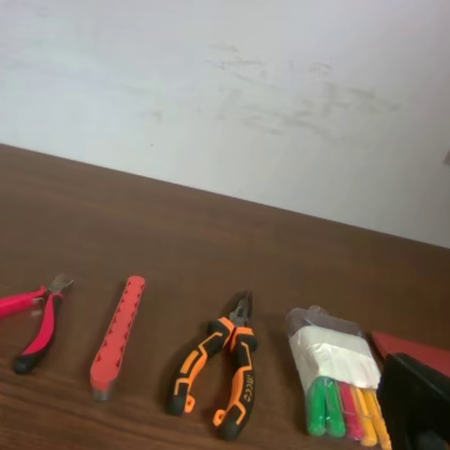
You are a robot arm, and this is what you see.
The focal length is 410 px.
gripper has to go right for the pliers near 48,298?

no

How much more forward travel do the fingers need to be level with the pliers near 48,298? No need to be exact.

Still 21 cm.

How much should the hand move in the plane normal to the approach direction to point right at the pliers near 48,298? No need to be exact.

It's 11 cm left and 13 cm down.

